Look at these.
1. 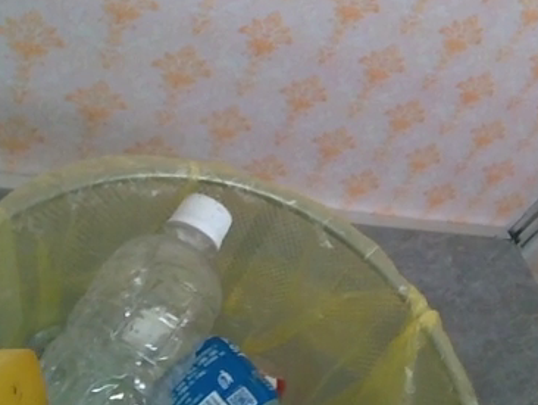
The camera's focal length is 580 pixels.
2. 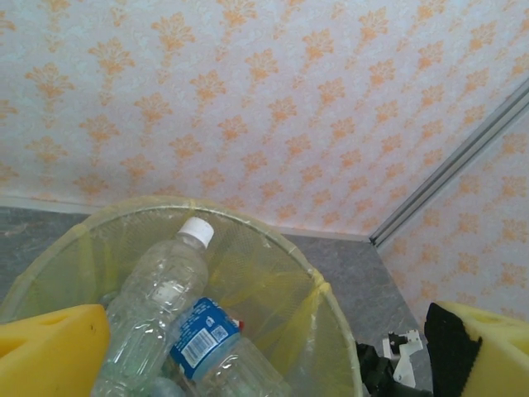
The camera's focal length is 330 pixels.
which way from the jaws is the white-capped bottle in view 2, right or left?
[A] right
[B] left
[B]
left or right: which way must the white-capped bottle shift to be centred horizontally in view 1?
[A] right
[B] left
[A]
